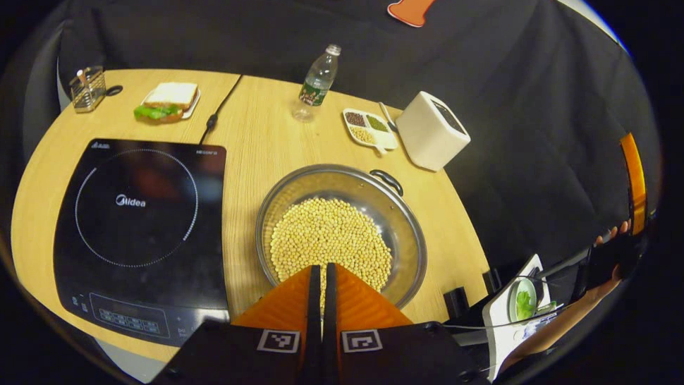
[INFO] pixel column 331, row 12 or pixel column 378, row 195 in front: Pixel column 378, row 195
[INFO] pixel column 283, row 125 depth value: 40.3 cm
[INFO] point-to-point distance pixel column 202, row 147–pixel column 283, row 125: 18.5 cm
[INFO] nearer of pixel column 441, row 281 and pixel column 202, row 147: Pixel column 202, row 147
